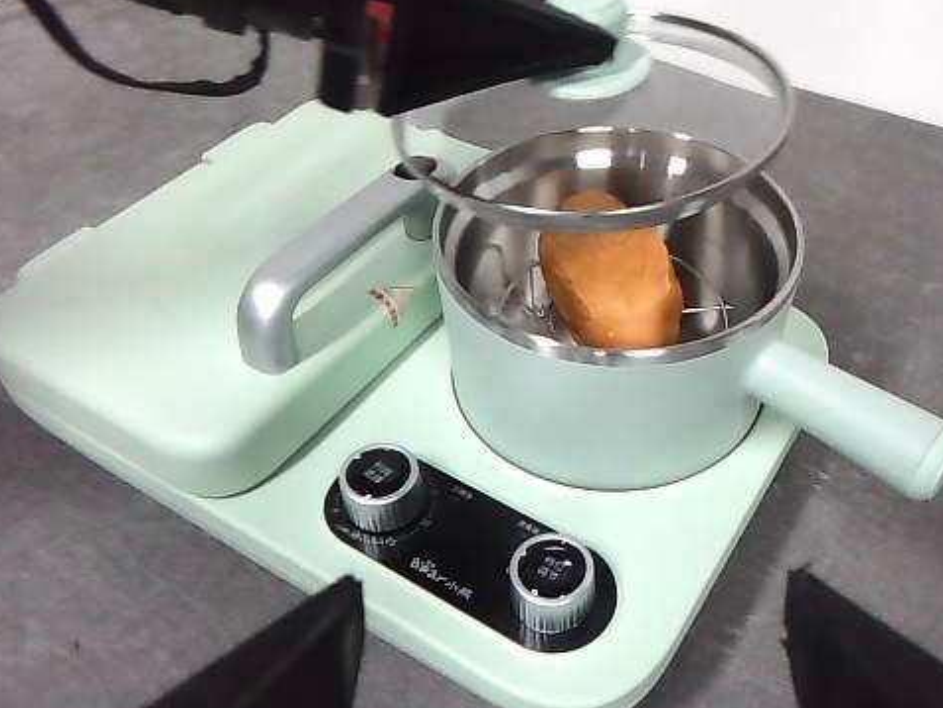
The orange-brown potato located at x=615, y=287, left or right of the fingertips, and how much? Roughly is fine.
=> 2 centimetres right
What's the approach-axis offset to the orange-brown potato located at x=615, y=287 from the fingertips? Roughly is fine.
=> 25 centimetres
